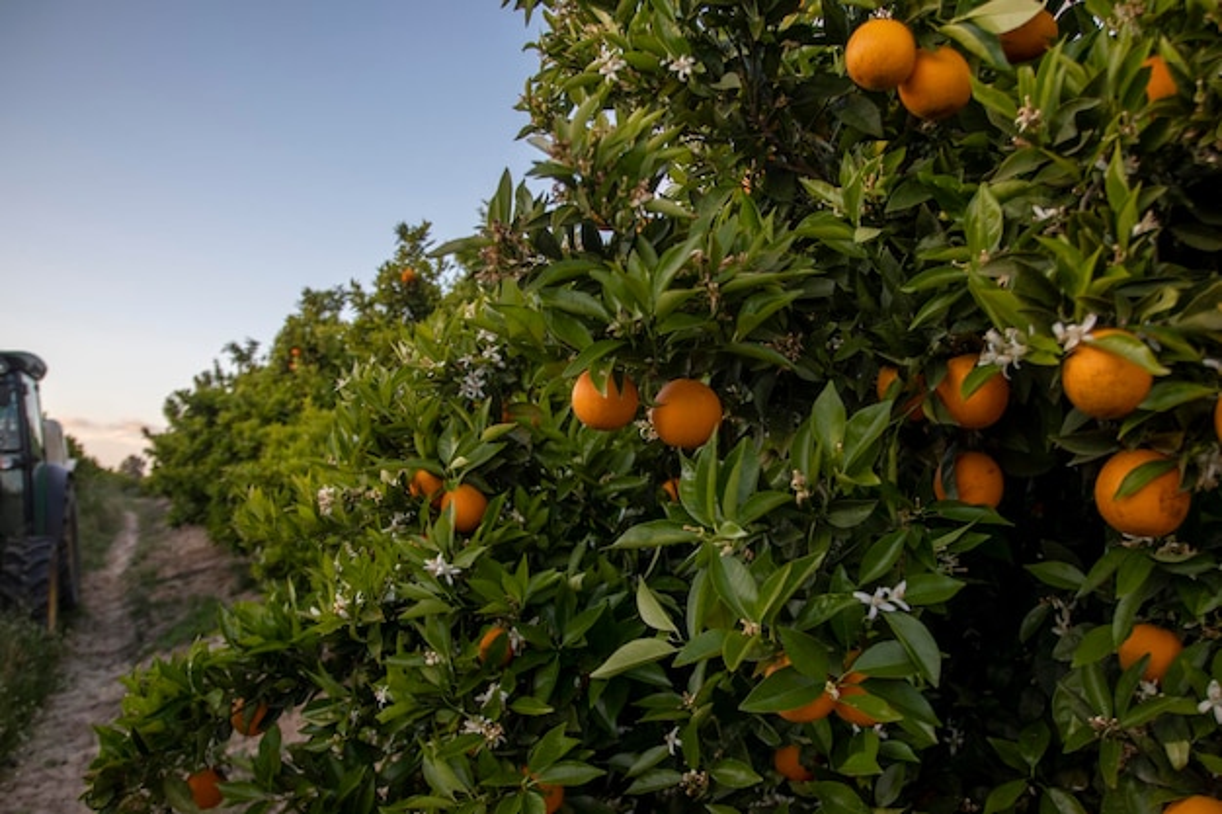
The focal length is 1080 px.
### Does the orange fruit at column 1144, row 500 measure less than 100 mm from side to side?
Yes

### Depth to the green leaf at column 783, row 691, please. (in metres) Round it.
0.90 m, roughly.

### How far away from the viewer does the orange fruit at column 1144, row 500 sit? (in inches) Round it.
Roughly 35 in.

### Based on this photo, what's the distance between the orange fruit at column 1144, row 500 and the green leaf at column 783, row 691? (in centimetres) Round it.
That's roughly 34 cm.

